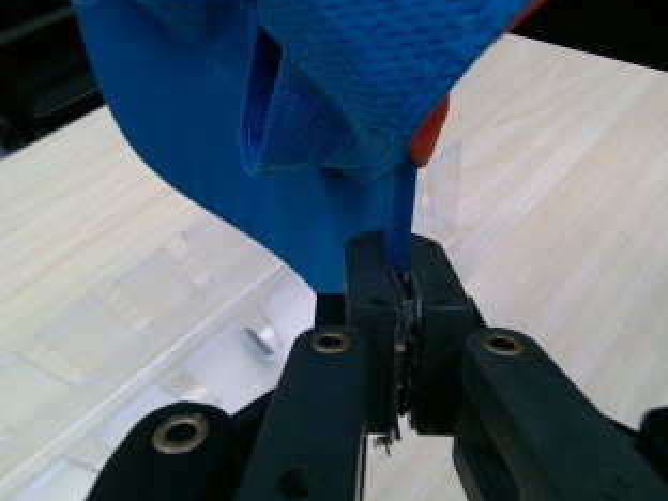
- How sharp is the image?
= The image is somewhat soft and grainy, with little fine detail.
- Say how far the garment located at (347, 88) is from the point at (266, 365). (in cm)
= 20.0
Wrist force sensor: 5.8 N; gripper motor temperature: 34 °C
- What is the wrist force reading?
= The wrist force sensor reads 5.8 N.
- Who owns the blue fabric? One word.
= Unknown
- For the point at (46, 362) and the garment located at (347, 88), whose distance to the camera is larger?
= point at (46, 362)
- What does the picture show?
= A black robotic gripper is holding a piece of blue fabric with orange-red trim above a light wood surface, with a clear plastic object lying on it.
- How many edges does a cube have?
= Twelve edges
